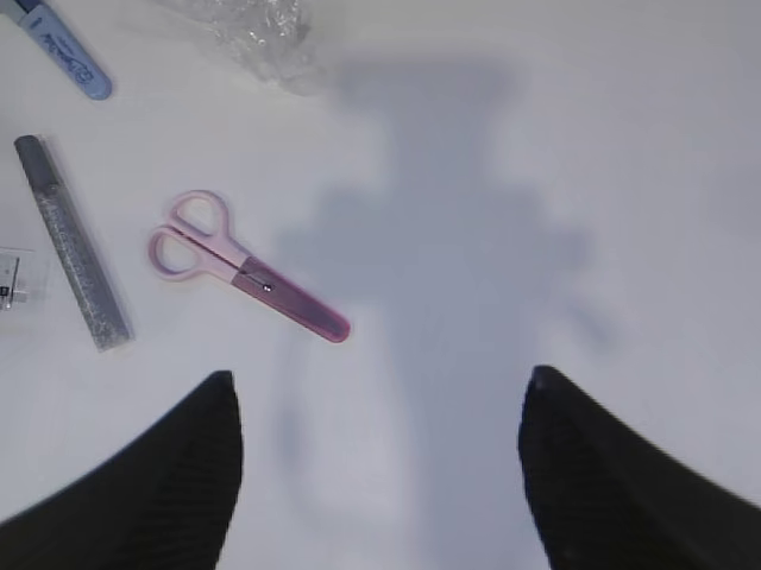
left or right of the jaws: the scissors seen at (220, 258)
Answer: Left
fingertips to the scissors seen at (220, 258), forward component along the gripper's pointing direction only?
Answer: Approx. 20 cm
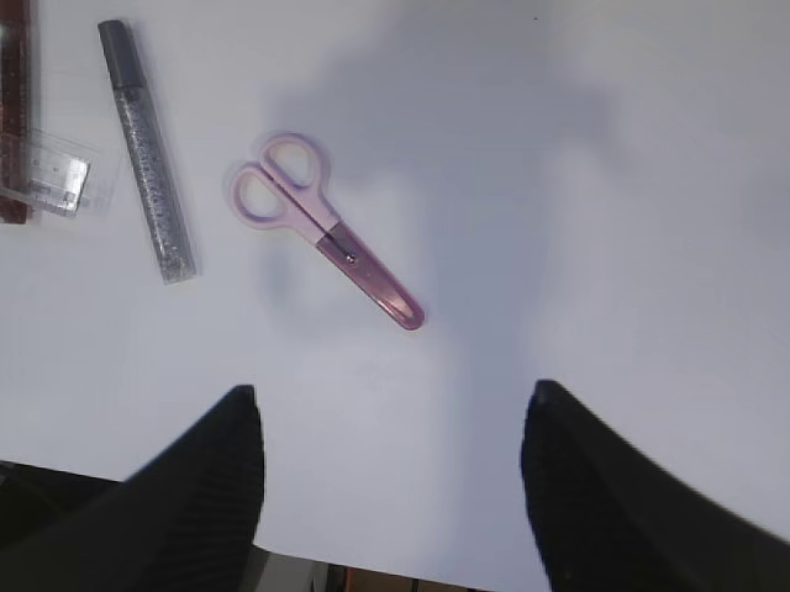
left or right of the jaws: the scissors seen at (305, 212)
Answer: Left
fingertips to the scissors seen at (305, 212), forward component along the gripper's pointing direction only?
Answer: Approx. 20 cm
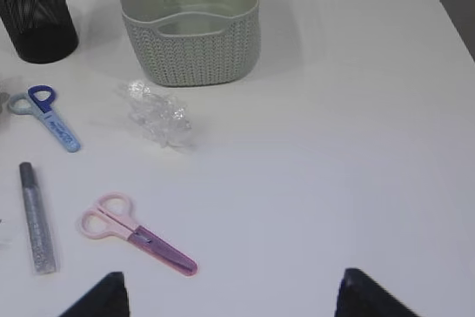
left or right of the jaws: the blue scissor handle seen at (44, 104)
Answer: Left
fingertips to the blue scissor handle seen at (44, 104), forward component along the gripper's pointing direction only?
Answer: Approx. 40 cm
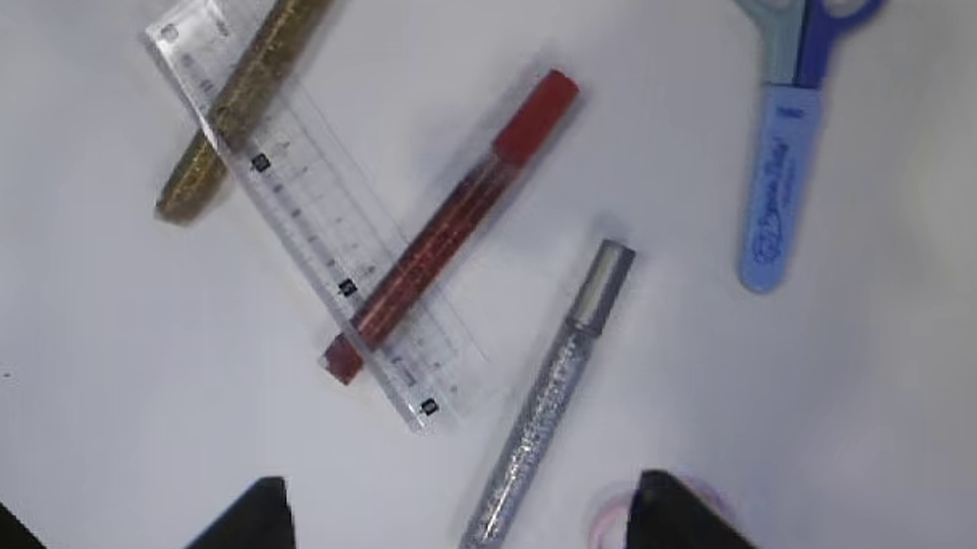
left or right of the jaws: the blue scissor handle seen at (824, 29)
Answer: Right
fingertips to the blue scissor handle seen at (824, 29), forward component along the gripper's pointing direction only?
Answer: Approx. 18 cm
